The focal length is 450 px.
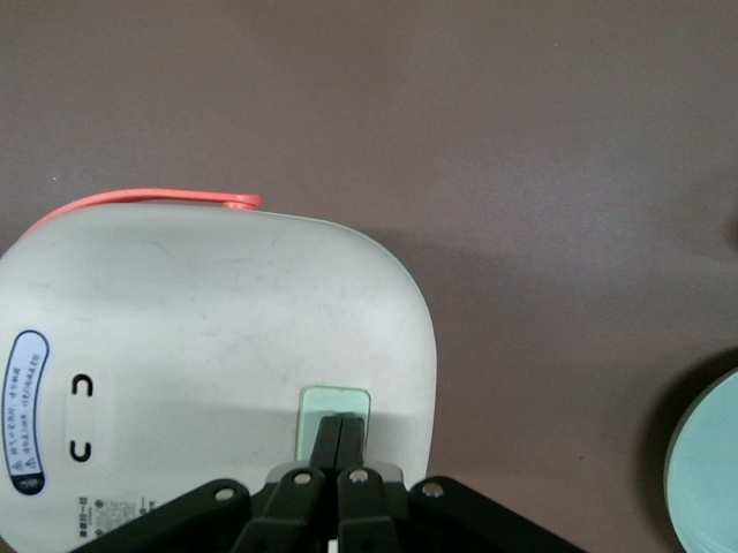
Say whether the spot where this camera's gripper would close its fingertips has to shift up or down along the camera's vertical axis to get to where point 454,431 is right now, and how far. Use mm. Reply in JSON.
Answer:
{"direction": "down", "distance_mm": 67}

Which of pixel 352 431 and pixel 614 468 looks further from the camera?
pixel 614 468

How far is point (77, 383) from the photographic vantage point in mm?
160

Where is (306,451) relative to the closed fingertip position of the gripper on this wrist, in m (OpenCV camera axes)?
(-0.015, 0.010, 0.006)

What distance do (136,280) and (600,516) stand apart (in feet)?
1.24

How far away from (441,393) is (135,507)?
0.23 m

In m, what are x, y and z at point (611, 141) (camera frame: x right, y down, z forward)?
(0.175, -0.101, 0.325)

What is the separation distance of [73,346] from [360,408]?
10.6 cm

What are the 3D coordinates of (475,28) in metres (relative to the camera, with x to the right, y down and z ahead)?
(0.074, -0.181, 0.320)

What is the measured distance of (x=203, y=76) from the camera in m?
0.33

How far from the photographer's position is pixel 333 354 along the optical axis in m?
0.16

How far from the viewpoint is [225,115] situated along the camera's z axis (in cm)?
33.0

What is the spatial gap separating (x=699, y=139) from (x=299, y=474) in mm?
367

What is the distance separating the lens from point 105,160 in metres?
0.33

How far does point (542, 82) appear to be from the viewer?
1.058 feet

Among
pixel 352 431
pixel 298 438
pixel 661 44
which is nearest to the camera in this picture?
pixel 352 431

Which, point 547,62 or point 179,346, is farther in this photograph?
point 547,62

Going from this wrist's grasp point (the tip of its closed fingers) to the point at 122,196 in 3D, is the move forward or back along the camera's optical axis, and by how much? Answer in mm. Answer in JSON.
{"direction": "forward", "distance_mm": 57}

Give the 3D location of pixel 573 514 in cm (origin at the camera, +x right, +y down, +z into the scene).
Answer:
(15.9, 18.9, 35.1)

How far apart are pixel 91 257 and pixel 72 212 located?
0.03m

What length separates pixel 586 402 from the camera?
0.34 meters

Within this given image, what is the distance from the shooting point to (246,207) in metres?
0.20

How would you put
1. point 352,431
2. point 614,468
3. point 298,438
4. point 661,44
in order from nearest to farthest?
point 352,431 < point 298,438 < point 661,44 < point 614,468

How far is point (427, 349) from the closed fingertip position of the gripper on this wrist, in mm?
43

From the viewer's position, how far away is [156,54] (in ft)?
1.07

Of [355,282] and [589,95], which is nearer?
[355,282]

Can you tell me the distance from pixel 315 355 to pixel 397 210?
7.67 inches
